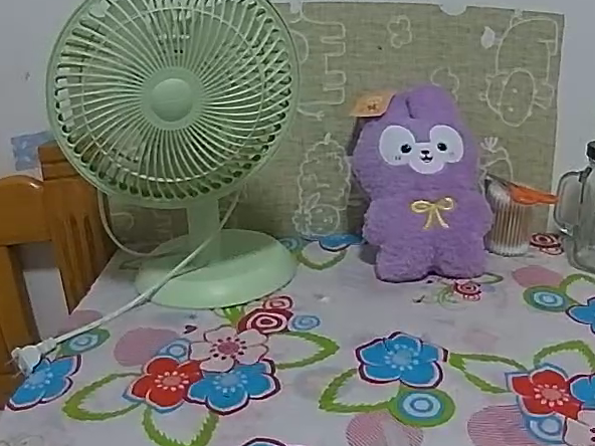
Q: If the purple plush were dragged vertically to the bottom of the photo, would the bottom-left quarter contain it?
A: No.
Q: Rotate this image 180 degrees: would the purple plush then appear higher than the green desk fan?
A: Yes.
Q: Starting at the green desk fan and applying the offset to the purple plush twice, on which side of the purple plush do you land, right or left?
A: Right.
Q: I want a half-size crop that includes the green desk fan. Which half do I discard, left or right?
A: Right.
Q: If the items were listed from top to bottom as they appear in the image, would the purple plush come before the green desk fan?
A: No.
